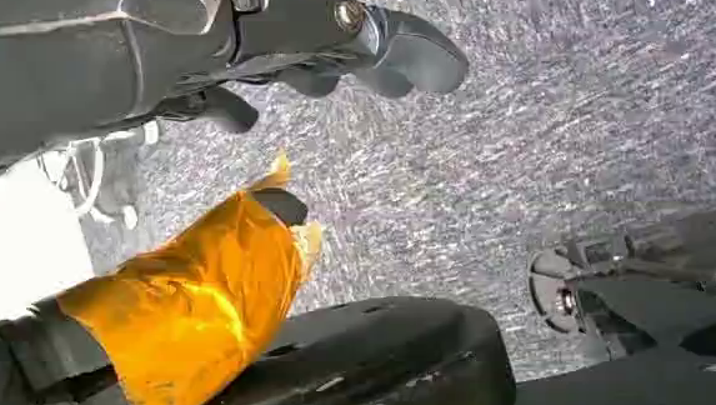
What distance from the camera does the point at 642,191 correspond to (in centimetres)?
48.1

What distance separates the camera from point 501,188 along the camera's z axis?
1.788ft

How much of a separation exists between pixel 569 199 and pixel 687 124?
10.7 centimetres

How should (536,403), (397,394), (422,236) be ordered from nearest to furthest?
(397,394) < (536,403) < (422,236)

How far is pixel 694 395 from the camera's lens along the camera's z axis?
5.88 inches

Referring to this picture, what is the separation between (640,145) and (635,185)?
34 millimetres

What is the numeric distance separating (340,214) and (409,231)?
89 mm

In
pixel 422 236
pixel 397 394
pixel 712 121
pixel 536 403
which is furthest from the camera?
pixel 422 236

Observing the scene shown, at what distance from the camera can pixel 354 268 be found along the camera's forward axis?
641mm

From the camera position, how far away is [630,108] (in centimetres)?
48.0

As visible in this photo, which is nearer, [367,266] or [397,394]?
[397,394]

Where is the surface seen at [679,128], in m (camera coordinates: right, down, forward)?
(0.257, -0.059, 0.461)

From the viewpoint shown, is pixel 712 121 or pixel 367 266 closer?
pixel 712 121

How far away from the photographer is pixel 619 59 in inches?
18.94

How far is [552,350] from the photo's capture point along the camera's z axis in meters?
0.53

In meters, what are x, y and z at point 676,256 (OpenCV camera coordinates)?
(0.264, 0.046, 0.470)

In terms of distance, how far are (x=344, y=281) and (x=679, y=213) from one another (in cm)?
34.6

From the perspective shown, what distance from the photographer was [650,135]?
0.47m

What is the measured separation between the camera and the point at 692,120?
456 mm

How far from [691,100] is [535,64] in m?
0.13

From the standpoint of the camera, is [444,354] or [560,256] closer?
[444,354]

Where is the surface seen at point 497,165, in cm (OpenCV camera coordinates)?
(13.5, -3.5, 54.5)

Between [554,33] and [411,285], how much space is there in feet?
0.93
